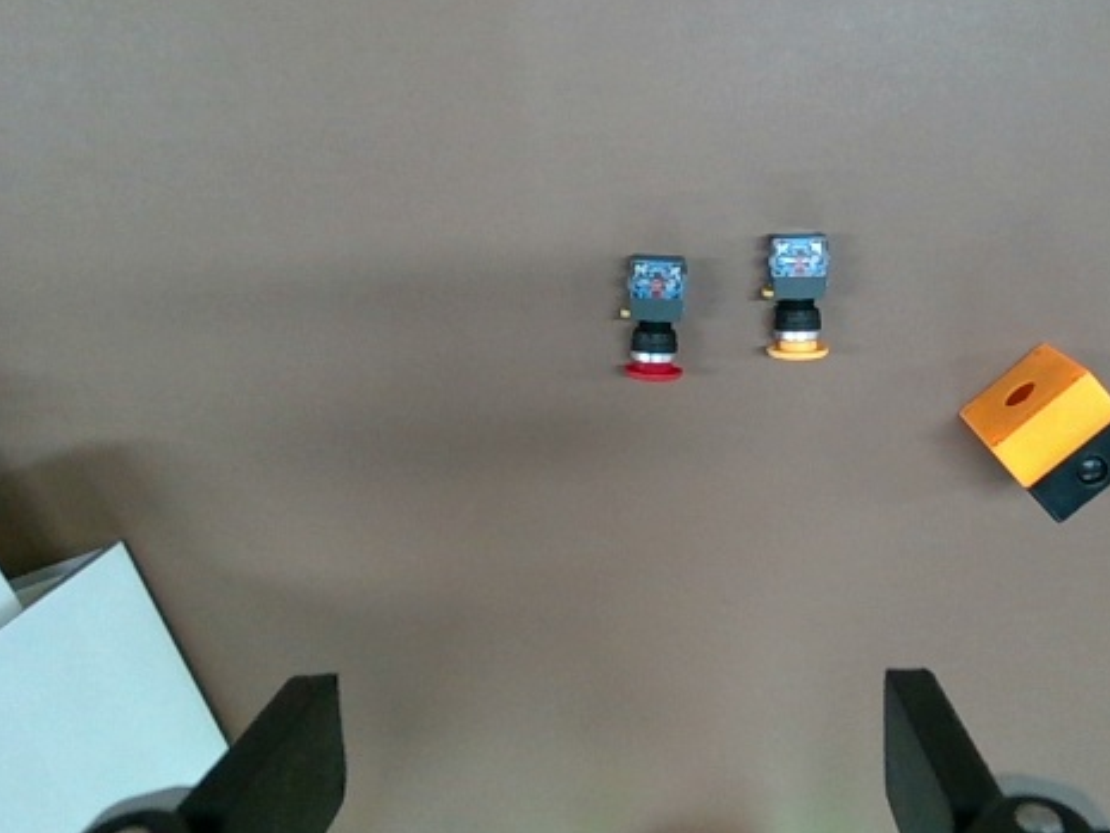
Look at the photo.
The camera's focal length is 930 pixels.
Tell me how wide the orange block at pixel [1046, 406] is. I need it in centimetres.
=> ~6.9 centimeters.
